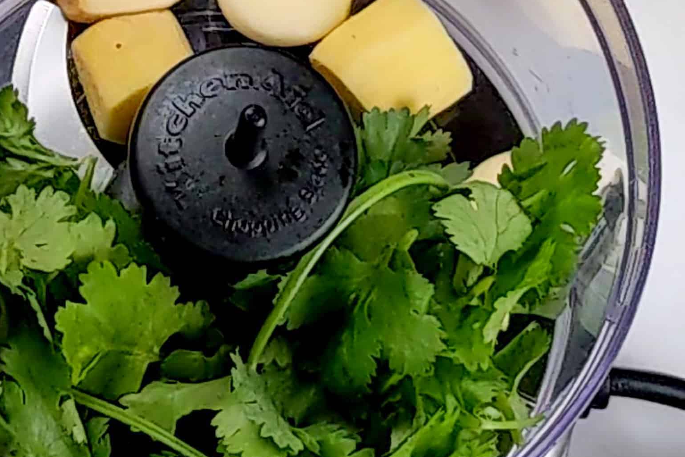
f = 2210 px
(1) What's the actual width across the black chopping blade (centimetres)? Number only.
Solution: 4
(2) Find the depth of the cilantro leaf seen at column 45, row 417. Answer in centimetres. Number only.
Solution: 40
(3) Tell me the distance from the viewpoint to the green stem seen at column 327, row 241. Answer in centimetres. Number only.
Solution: 40
